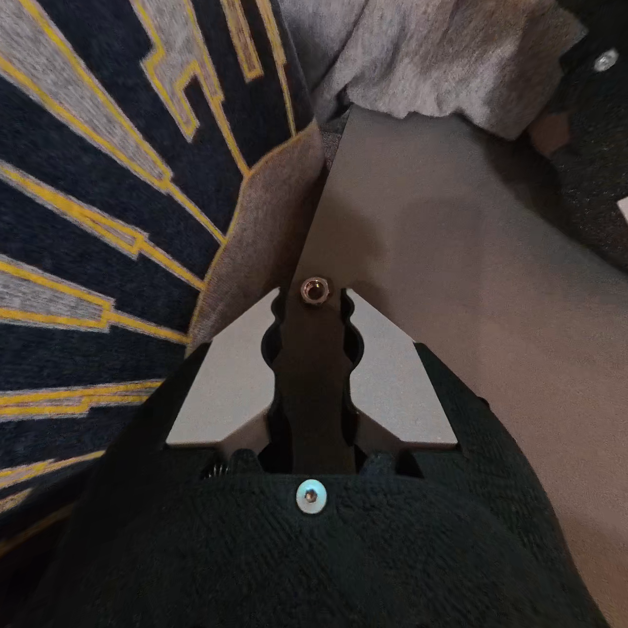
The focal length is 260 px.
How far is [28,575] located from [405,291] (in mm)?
188

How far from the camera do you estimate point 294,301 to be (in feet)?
0.525

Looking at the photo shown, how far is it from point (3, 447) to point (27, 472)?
0.011 m

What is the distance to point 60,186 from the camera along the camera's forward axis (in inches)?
2.61

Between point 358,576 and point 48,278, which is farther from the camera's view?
point 48,278

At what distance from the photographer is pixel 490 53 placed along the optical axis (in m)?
0.137

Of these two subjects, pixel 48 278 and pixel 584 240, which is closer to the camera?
pixel 48 278

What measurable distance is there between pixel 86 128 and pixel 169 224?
1.27 inches

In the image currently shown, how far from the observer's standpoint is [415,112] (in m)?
0.183

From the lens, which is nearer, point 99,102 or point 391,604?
point 391,604

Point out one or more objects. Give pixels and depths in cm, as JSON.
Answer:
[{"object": "small nut", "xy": [314, 291], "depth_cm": 16.0}, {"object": "table", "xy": [459, 271], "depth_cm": 15.3}]

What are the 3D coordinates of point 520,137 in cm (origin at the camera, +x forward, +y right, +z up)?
(16.9, 13.2, 11.3)

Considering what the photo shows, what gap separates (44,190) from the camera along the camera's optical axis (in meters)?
0.064

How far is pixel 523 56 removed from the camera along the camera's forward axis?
0.131 m

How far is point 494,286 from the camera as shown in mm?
148

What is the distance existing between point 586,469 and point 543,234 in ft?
0.400

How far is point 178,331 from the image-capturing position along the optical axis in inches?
4.44

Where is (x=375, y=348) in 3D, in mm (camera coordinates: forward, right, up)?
(92, 21, -12)
